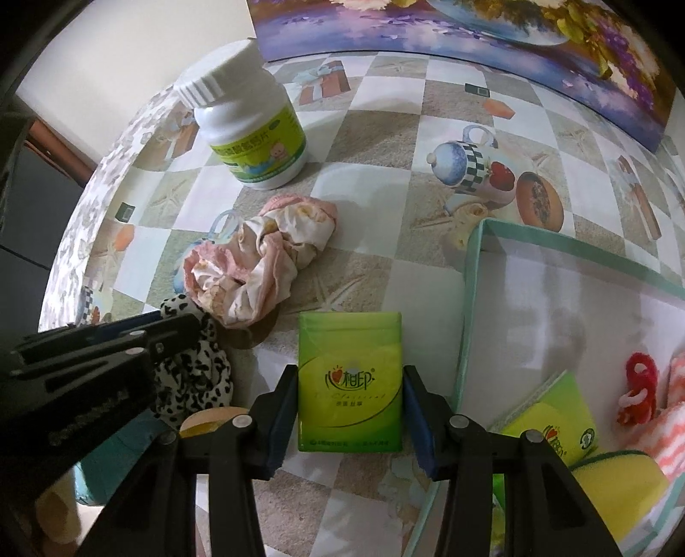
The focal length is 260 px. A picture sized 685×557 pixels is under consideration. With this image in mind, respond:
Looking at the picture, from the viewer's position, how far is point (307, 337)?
4.42 inches

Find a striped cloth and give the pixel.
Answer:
(668, 429)

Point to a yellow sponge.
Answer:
[617,480]

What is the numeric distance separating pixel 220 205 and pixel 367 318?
148 millimetres

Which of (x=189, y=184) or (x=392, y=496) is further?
(x=189, y=184)

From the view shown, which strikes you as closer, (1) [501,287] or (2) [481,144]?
(1) [501,287]

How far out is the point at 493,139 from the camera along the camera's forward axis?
14.9 cm

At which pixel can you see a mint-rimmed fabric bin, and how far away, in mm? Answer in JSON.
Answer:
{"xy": [471, 300], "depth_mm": 102}

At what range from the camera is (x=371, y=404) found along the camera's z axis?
10.2 centimetres

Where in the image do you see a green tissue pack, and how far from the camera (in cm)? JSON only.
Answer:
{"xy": [350, 381], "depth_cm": 10.5}

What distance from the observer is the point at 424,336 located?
0.130 meters

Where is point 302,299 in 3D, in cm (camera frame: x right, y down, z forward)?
(-2.5, -0.1, 14.6)

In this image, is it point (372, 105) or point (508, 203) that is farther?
point (372, 105)

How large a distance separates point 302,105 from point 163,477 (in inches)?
10.79

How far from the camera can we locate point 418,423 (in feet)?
0.271

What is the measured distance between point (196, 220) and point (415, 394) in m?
0.197

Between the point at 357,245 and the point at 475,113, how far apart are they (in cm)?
16.1

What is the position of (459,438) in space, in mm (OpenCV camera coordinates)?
(34, 41, 66)

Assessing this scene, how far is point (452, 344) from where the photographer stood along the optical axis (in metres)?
0.126

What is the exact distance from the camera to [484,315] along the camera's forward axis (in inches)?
4.82

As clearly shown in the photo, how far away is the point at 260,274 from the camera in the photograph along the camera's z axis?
12.6cm
